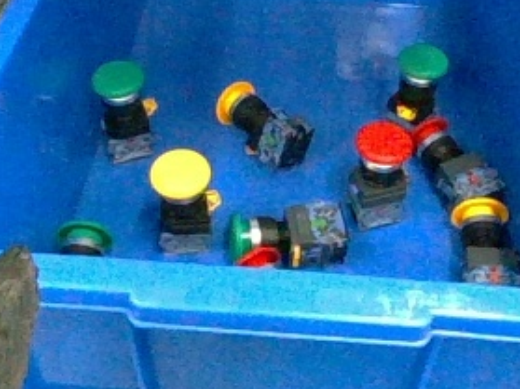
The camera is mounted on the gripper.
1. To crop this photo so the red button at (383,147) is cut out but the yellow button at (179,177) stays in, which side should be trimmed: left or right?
Right
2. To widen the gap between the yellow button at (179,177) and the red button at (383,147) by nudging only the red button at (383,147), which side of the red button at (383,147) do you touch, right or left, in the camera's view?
Left
